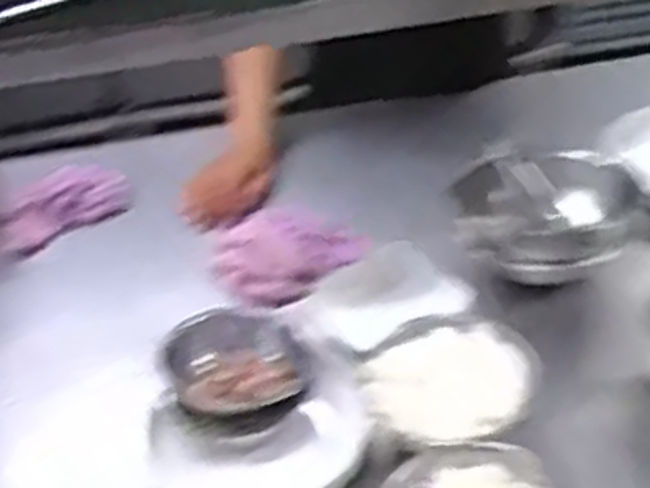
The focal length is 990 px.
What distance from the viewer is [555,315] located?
112.8cm

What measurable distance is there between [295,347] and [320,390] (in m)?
0.056

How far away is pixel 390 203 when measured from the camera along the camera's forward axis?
4.659 feet

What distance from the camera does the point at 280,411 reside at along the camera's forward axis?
1003mm

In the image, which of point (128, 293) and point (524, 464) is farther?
point (128, 293)

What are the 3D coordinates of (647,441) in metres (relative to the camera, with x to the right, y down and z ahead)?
(0.336, 0.206, 1.019)

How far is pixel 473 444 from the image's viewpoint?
92.7 cm

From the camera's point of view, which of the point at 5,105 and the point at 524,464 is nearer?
the point at 524,464

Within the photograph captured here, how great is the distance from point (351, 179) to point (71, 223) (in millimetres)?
391

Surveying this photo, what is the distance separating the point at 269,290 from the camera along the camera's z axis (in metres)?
1.235

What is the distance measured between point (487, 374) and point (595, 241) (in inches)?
9.80

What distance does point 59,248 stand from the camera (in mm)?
1383

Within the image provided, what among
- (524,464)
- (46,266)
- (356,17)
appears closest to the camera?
(356,17)

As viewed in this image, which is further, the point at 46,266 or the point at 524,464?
the point at 46,266

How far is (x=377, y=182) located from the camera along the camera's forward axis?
1439mm

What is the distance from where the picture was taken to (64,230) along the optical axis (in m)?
1.378

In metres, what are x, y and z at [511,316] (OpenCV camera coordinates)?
(0.217, 0.085, 1.138)

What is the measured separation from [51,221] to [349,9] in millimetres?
736

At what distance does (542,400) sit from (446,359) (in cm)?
13.7

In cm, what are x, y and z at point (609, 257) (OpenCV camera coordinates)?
(32.7, 1.7, 111.4)

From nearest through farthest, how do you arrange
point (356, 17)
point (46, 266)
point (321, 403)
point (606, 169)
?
point (356, 17) → point (321, 403) → point (606, 169) → point (46, 266)

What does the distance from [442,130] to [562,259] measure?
44.1 centimetres

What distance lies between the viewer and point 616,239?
1.113m
